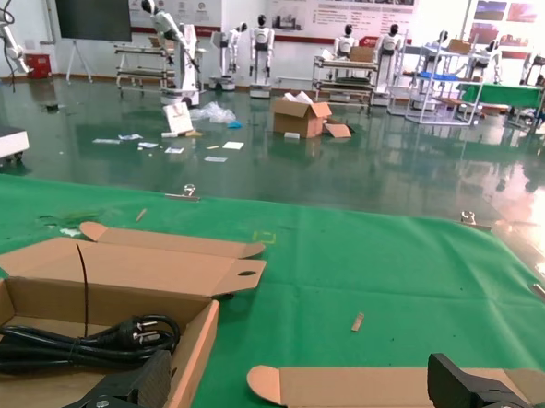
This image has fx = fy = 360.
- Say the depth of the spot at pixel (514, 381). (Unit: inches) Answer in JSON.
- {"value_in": 14.3}
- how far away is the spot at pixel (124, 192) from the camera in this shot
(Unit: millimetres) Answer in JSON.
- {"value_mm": 772}
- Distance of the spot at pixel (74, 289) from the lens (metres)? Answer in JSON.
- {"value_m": 0.404}
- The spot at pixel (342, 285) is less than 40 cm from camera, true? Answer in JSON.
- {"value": false}
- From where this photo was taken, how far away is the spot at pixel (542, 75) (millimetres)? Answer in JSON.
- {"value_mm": 4727}
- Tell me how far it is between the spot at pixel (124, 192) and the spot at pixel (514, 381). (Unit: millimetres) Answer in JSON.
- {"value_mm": 726}
